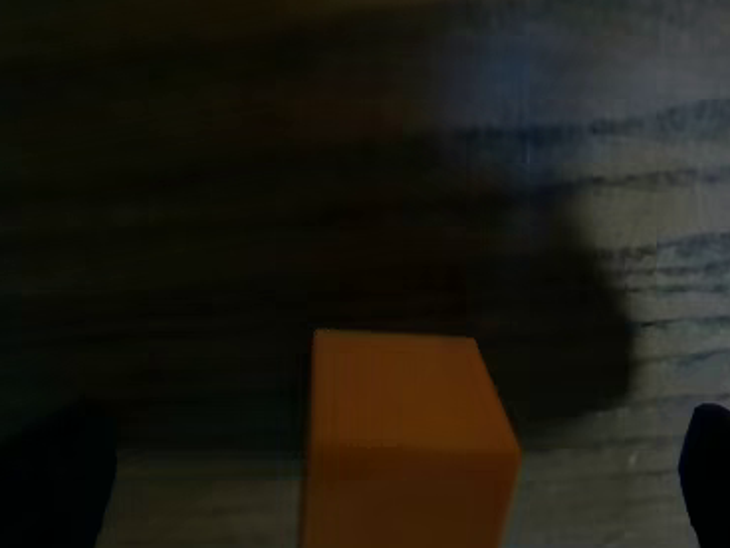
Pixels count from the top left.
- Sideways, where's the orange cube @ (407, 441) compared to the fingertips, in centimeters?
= right 0.2
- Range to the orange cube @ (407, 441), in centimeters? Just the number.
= 7.8
